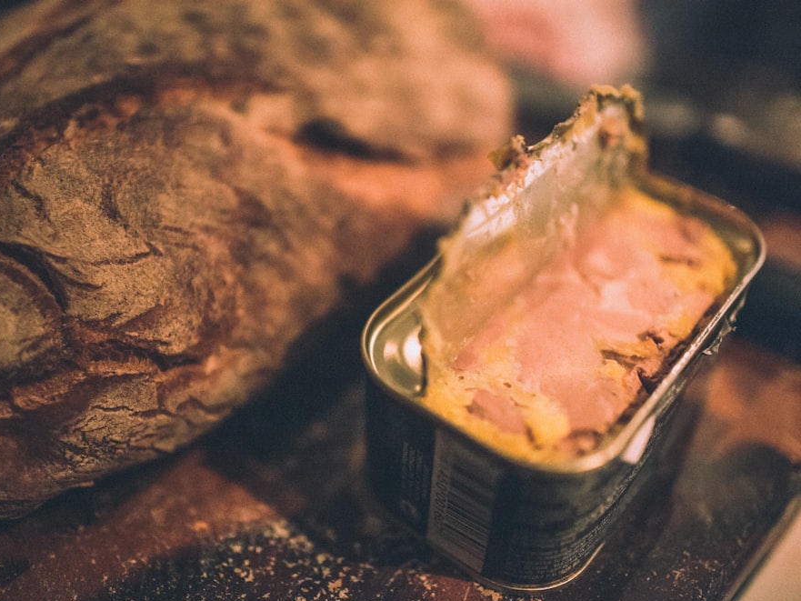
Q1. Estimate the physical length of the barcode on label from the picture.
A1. 2.8 cm

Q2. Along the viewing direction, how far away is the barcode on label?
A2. 19.4 cm

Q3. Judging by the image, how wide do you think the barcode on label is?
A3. 1.4 cm

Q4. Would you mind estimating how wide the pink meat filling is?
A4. 4.8 cm

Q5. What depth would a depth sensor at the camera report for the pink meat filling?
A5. 20.6 cm

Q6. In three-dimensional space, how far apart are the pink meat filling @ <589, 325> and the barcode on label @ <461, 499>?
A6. 5.1 cm

